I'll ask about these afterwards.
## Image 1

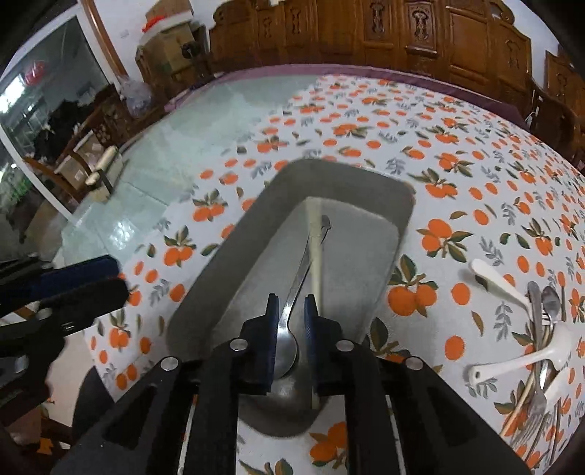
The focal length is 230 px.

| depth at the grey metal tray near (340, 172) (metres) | 0.199 |
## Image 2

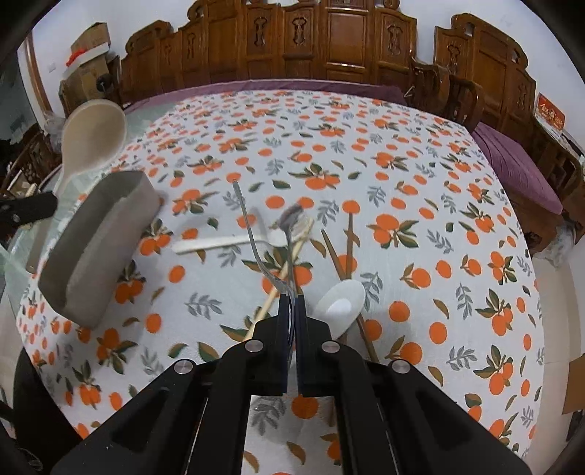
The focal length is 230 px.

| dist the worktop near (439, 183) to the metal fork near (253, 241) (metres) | 0.276 |
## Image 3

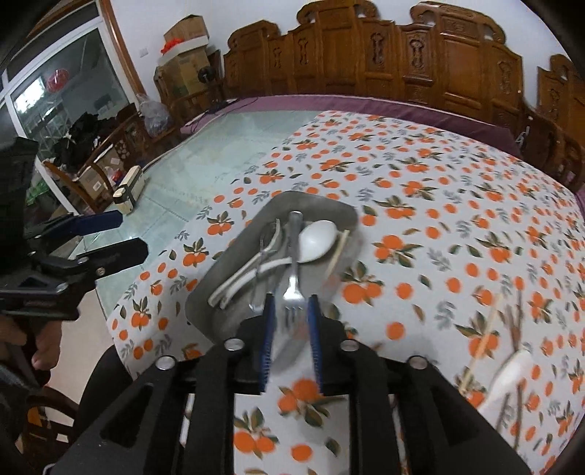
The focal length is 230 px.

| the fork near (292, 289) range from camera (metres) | 0.255 |
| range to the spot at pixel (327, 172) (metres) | 0.398 |
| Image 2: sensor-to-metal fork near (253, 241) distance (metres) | 0.228 |
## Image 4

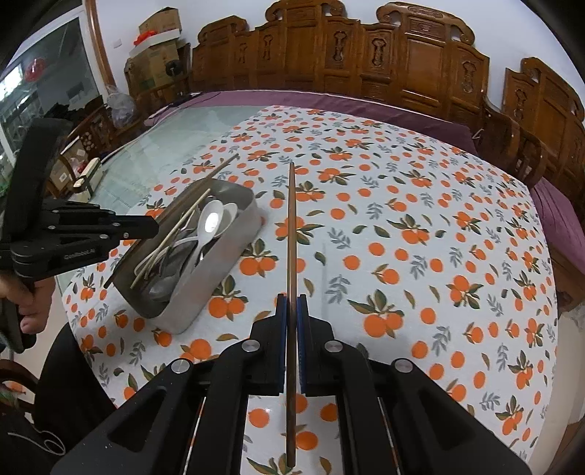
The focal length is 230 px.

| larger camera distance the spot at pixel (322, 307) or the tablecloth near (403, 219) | tablecloth near (403, 219) |
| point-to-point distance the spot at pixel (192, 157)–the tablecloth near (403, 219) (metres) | 0.472 |
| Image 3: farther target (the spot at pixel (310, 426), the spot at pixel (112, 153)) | spot at pixel (112, 153) |
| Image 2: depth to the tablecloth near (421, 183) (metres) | 0.270 |
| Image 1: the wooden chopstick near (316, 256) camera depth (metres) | 0.204 |
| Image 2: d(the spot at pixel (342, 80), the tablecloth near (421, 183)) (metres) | 0.972 |
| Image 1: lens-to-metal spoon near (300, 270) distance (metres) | 0.200 |
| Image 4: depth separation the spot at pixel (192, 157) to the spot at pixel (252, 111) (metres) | 0.151 |
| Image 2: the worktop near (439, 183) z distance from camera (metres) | 0.271 |
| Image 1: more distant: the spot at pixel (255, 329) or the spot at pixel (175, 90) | spot at pixel (175, 90) |
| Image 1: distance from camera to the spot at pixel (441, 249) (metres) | 0.181 |
